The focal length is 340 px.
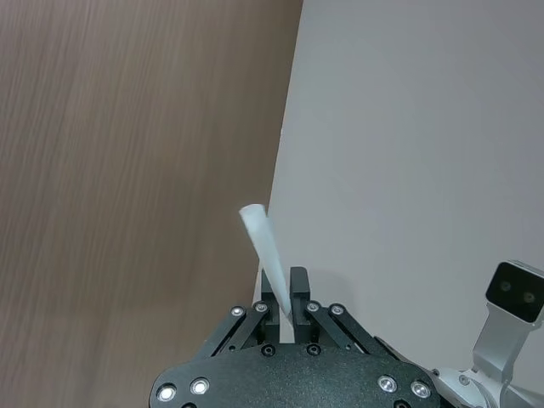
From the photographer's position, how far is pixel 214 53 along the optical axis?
2.030ft

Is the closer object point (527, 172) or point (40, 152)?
point (40, 152)

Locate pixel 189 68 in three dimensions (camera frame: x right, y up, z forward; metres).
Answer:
(-0.139, 0.235, 0.563)

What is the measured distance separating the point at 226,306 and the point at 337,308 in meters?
0.683

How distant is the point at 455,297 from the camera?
0.709 metres

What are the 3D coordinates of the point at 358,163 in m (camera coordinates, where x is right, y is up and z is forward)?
(0.210, 0.109, 0.824)

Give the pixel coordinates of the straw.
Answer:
(261, 242)

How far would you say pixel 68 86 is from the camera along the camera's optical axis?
0.378 metres

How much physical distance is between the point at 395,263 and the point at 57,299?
25.66 inches

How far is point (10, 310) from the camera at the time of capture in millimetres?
350

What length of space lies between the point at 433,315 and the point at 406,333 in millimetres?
70

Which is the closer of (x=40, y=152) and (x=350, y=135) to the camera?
(x=40, y=152)

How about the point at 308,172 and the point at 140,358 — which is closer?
the point at 140,358

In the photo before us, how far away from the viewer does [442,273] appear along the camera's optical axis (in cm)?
72.3

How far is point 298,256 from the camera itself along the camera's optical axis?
85.8 cm

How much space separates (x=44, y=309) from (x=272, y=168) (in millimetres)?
622

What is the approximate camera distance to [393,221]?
2.547 ft

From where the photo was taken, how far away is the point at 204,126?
615 mm
